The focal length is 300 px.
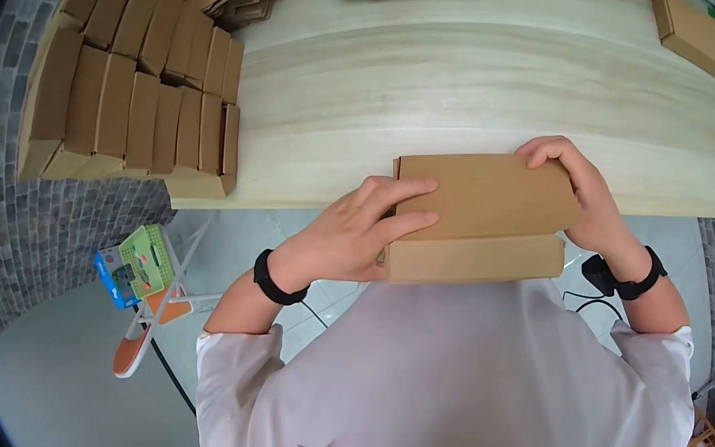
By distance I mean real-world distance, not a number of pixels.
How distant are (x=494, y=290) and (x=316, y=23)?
403 mm

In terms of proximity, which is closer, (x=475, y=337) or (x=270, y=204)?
(x=475, y=337)

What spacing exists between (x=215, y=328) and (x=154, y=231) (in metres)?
0.843

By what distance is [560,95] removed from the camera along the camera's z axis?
0.859ft

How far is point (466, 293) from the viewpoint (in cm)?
26.2

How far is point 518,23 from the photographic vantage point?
260mm

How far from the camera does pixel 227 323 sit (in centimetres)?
33.7

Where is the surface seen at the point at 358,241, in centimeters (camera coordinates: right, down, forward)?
(0.1, 1.7, 27.7)

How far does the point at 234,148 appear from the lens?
15.88 inches

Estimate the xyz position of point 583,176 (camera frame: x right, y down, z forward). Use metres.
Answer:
(0.208, -0.044, 0.213)

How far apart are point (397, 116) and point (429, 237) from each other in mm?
170

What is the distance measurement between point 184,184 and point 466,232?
0.411 meters

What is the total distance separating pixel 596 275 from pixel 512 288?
14.6cm

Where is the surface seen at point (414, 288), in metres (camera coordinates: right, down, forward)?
(0.058, 0.067, 0.296)

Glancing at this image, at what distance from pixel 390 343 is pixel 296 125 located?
0.978ft

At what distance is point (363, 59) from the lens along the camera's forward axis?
333 millimetres

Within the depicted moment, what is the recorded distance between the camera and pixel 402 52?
12.49 inches

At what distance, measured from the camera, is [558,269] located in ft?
0.649

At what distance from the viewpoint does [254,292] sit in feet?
1.096
